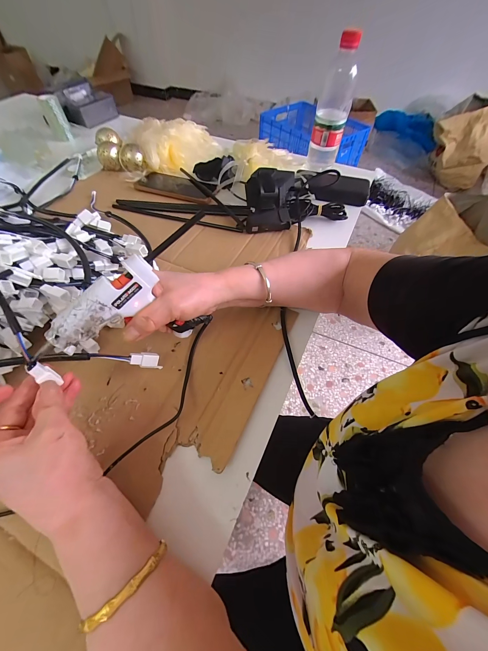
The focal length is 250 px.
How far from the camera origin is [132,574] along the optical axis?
16.6cm

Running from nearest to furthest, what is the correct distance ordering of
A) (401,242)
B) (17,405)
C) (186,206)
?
(17,405) → (186,206) → (401,242)

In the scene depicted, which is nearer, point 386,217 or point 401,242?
point 401,242

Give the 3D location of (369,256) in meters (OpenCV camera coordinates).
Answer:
(0.156, -0.086, 0.308)

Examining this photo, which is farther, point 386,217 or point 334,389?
point 386,217

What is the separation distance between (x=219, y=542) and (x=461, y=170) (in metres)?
2.940

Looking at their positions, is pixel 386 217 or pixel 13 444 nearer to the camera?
pixel 13 444

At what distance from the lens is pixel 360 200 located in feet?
1.677

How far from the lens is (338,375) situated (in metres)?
1.145

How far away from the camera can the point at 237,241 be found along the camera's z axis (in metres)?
0.435

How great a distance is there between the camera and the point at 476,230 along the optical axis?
111.4 cm

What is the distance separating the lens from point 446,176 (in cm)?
208.4

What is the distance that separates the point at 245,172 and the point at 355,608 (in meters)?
0.609

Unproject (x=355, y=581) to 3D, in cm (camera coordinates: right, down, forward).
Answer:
(7.3, 16.9, 16.3)

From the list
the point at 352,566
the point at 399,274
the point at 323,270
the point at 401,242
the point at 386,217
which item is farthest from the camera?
the point at 386,217

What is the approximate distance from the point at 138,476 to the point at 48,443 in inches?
3.70

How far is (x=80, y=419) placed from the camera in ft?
0.899

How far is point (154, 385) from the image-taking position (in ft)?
0.956

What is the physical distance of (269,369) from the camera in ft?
1.003

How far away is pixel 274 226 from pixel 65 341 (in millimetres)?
362

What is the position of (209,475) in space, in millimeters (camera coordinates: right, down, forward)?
(-35, 153, 252)

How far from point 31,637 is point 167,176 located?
70.4 cm

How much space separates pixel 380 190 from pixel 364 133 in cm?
44.9
